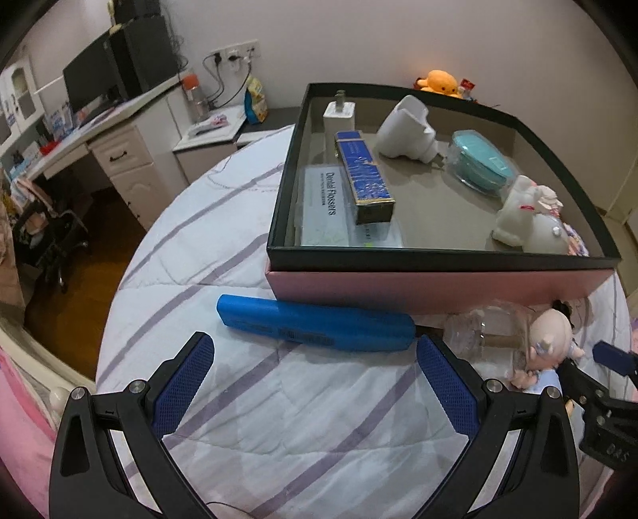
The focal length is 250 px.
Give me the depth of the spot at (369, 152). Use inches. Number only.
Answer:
5.4
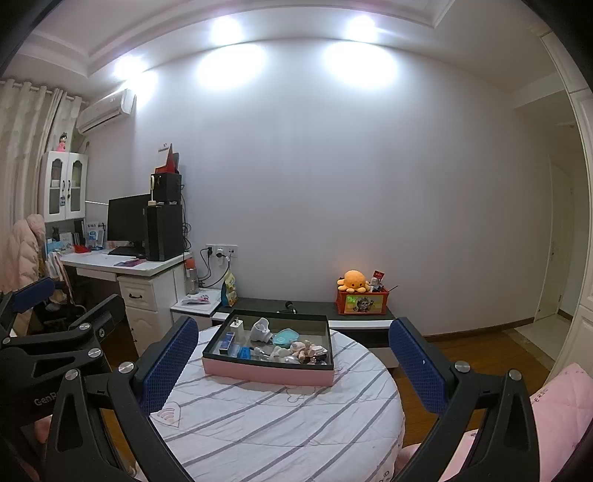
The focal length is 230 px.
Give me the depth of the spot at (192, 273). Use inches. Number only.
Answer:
61.3
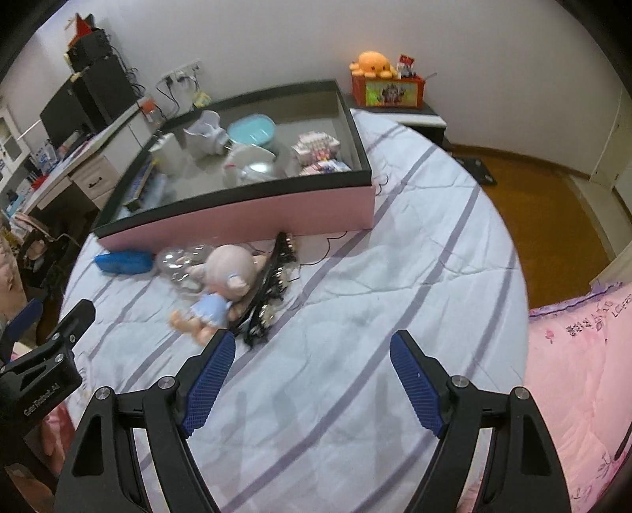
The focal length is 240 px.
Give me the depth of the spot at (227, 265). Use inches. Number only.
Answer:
6.3
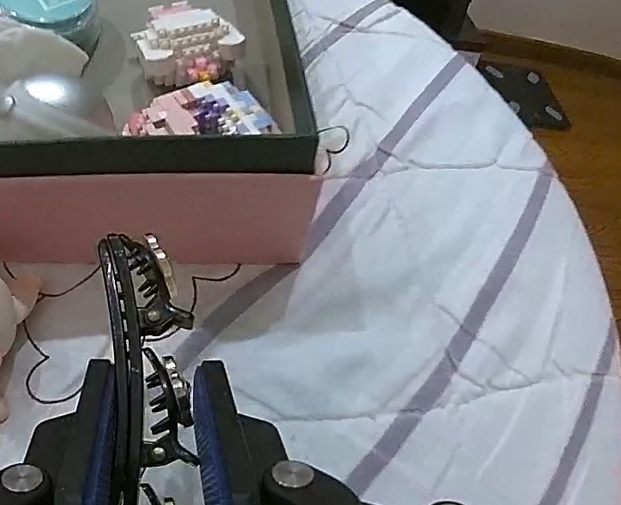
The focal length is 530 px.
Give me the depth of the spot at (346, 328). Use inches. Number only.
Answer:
6.9
